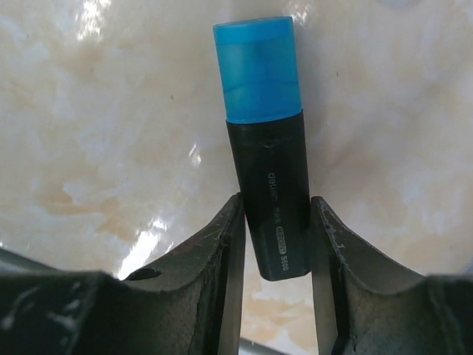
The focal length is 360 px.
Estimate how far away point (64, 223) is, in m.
0.157
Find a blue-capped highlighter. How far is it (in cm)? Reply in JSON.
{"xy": [255, 46], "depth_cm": 11.5}
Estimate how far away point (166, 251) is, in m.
0.169
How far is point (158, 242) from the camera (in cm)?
16.7
